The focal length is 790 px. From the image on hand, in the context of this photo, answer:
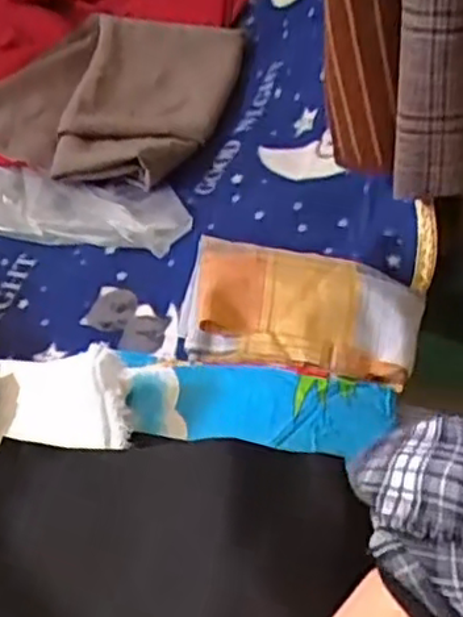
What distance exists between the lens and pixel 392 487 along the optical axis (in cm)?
36.1

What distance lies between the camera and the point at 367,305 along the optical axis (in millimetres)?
626

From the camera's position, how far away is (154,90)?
0.88 m

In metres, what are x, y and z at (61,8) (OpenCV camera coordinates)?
(-0.206, -0.363, 0.960)

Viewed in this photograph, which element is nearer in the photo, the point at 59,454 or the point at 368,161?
the point at 59,454

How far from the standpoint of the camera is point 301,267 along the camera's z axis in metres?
0.64

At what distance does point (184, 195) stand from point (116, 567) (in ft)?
1.43

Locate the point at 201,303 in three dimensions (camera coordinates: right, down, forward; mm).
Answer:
(-23, -4, 619)

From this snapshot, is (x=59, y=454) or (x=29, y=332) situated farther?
(x=29, y=332)

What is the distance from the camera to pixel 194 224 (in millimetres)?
765

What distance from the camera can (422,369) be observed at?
3.888 feet

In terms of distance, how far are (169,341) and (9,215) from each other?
0.785 feet

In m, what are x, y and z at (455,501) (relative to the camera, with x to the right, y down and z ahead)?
(0.094, 0.081, 0.338)

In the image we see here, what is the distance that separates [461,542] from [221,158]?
592mm

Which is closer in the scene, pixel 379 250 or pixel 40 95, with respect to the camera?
pixel 379 250

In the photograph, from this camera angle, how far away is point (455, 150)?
644 mm

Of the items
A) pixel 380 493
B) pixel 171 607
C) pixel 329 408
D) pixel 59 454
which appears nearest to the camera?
pixel 380 493

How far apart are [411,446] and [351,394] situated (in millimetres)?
214

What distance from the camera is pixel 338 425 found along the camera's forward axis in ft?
1.86

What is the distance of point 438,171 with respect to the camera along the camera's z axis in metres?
0.65

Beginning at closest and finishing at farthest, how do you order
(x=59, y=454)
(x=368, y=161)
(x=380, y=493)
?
(x=380, y=493) → (x=59, y=454) → (x=368, y=161)

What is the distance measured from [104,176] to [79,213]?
5.8 cm

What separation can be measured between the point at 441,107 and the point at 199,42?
14.98 inches
